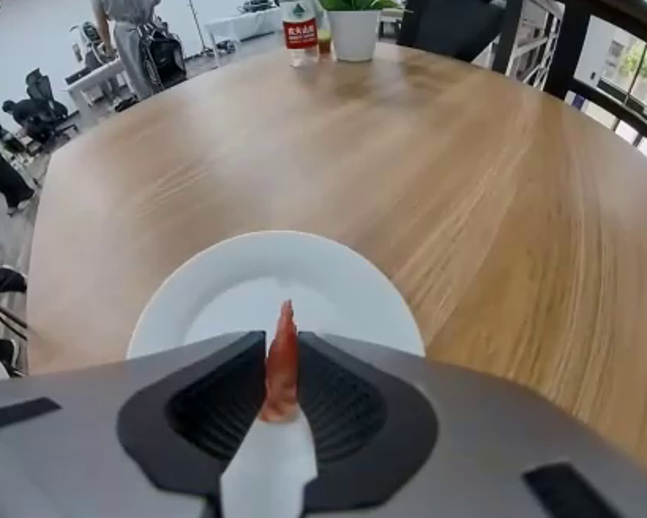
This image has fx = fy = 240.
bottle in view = 1
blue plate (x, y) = No blue plate in view
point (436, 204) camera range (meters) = 0.202
